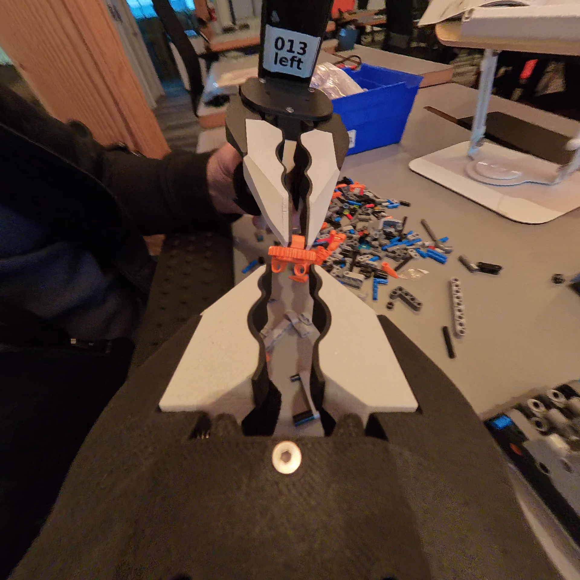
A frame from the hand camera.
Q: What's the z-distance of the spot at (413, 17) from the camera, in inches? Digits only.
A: 71.4
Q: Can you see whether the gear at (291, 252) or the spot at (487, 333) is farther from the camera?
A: spot at (487, 333)
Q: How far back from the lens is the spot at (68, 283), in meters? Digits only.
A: 0.237
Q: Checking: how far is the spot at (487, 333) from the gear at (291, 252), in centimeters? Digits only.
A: 20.9
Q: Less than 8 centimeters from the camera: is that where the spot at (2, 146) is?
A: no
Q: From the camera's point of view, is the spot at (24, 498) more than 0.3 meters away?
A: no
